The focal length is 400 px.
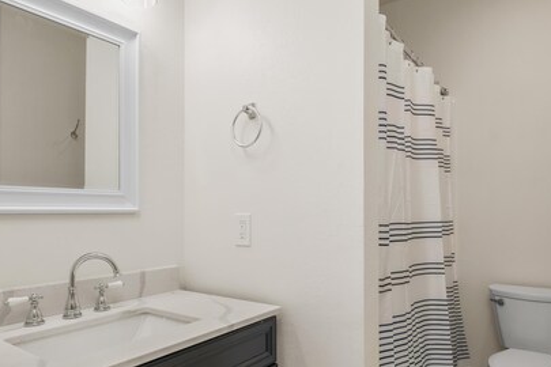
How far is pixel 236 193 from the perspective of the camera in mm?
1536

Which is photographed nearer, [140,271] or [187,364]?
[187,364]

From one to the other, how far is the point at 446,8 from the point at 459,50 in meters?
0.30

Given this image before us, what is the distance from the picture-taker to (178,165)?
1699mm

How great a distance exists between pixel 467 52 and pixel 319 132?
70.8 inches

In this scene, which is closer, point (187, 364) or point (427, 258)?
point (187, 364)

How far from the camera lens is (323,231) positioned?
51.3 inches

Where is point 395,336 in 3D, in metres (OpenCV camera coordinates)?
(0.50, 0.64, 1.60)

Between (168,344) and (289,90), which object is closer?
(168,344)

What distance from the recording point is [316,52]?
53.8 inches

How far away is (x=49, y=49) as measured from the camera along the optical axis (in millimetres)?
1351

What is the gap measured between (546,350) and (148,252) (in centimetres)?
214

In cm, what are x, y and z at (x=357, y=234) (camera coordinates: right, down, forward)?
(26, 16, 123)

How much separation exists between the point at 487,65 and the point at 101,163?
2.32 m

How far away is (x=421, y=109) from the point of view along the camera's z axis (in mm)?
2054

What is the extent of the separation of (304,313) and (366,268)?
0.90 feet

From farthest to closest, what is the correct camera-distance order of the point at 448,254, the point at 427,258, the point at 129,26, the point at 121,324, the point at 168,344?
the point at 448,254, the point at 427,258, the point at 129,26, the point at 121,324, the point at 168,344

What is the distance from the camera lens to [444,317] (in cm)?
196

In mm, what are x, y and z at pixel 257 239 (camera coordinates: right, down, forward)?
(-64, 211, 1455)

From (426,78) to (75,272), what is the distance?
184 cm

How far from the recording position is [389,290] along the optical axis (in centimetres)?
154

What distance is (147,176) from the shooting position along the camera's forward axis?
1.59m

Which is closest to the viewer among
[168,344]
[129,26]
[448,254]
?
[168,344]
